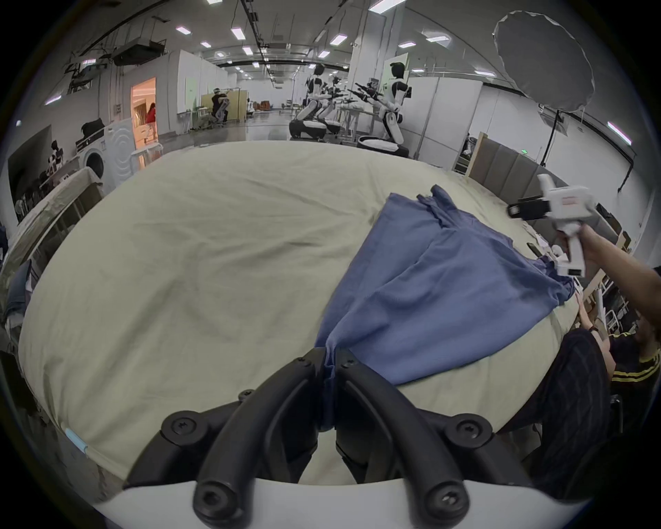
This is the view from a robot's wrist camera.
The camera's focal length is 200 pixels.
Which object has the greater depth, the spot at (272, 143) or the spot at (272, 246)? the spot at (272, 143)
The spot at (234, 211) and the spot at (396, 320): which one is nearer to the camera? the spot at (396, 320)
Give the depth of the spot at (396, 147) relative to the camera. 2279 millimeters
The spot at (421, 190) and the spot at (314, 135): which of them is farther from the lens? the spot at (314, 135)
